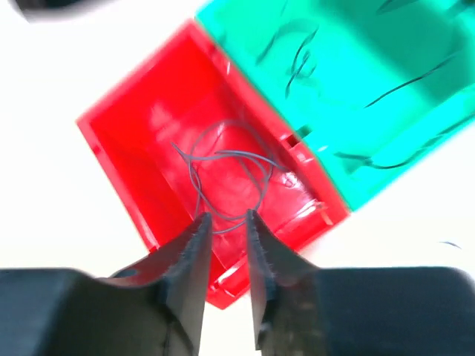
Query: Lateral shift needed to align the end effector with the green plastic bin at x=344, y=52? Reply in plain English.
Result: I need to move sideways to line up with the green plastic bin at x=344, y=52, and the move is 9.7 cm right.
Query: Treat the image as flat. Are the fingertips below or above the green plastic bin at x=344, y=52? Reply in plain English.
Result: The fingertips appear below the green plastic bin at x=344, y=52 in the image.
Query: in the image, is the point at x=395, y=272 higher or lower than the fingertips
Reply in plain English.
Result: The point at x=395, y=272 is lower in the image.
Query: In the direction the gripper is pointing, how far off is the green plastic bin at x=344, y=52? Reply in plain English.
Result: Measured along the approach axis, the fingertips are short of the green plastic bin at x=344, y=52 by 16.6 cm.
